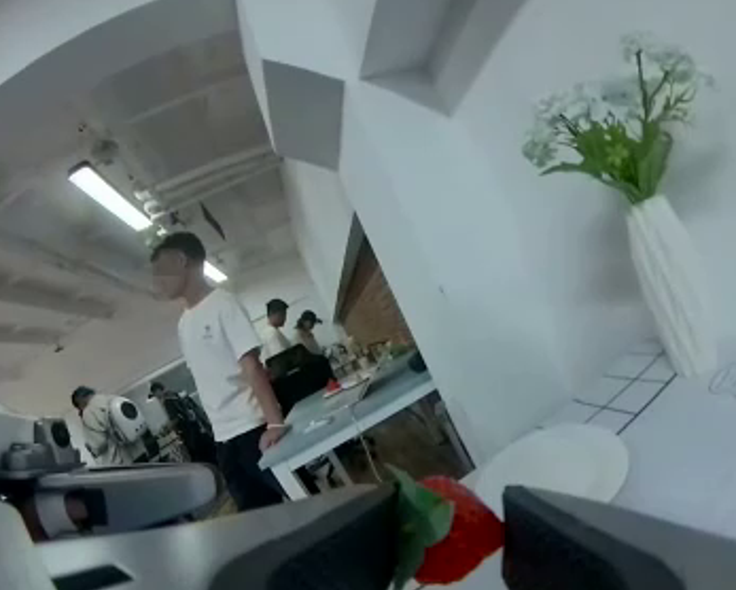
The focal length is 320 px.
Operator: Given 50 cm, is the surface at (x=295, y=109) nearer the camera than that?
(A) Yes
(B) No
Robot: B
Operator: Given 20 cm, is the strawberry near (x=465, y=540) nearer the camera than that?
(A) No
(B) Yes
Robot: B
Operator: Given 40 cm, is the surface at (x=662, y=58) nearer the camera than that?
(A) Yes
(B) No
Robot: A
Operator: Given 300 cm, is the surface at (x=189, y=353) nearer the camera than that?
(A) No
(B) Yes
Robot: B
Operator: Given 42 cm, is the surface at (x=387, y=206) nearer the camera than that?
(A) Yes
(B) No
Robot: B
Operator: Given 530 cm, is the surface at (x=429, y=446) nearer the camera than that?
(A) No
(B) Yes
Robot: B
